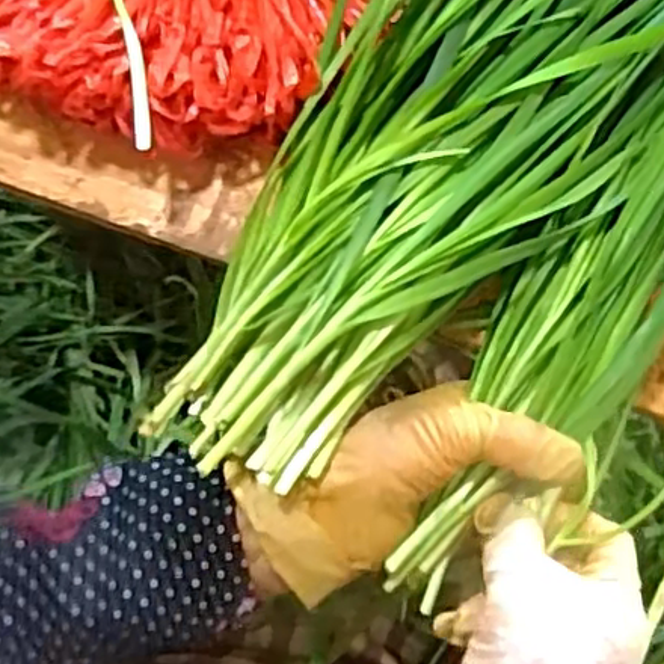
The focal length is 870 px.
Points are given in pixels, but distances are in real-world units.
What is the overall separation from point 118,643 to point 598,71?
30.5 centimetres

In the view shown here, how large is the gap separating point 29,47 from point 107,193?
76 millimetres

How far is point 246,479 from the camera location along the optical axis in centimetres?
37.2

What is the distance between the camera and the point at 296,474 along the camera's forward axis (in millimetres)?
357

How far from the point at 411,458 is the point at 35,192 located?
0.22 m

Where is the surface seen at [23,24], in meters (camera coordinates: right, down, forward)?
(-0.135, -0.138, 0.405)

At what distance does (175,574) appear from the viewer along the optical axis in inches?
14.58

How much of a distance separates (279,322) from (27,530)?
0.395 feet

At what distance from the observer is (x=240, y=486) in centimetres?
37.1

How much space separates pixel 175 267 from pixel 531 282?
631mm

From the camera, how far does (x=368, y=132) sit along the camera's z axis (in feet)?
1.29

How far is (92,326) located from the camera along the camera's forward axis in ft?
2.87

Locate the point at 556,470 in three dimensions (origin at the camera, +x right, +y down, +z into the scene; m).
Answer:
(0.092, 0.056, 0.358)

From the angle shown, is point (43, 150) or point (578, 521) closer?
point (578, 521)

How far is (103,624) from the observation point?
1.206 feet

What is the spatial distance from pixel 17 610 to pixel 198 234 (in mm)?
167

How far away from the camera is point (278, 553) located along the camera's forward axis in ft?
1.20

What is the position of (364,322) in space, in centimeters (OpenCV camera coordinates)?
(1.4, -0.5, 35.4)

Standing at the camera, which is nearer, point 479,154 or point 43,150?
point 479,154

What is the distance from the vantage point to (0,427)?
758mm
